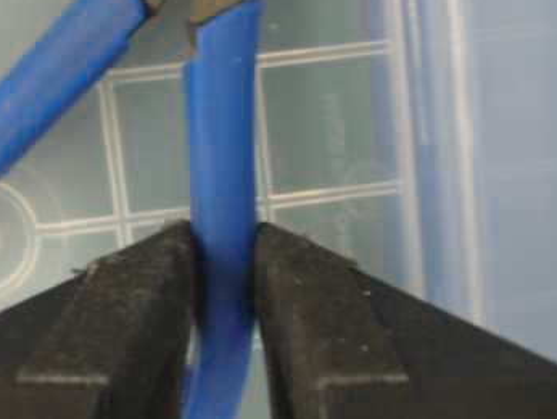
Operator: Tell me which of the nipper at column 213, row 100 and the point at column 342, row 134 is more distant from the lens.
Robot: point at column 342, row 134
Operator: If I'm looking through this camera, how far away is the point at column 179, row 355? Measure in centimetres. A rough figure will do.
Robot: 14
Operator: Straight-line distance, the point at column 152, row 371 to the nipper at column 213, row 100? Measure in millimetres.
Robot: 35
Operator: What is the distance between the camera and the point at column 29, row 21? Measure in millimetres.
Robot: 175
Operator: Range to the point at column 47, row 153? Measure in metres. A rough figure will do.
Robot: 0.18
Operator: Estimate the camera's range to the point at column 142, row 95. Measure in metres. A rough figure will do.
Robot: 0.18
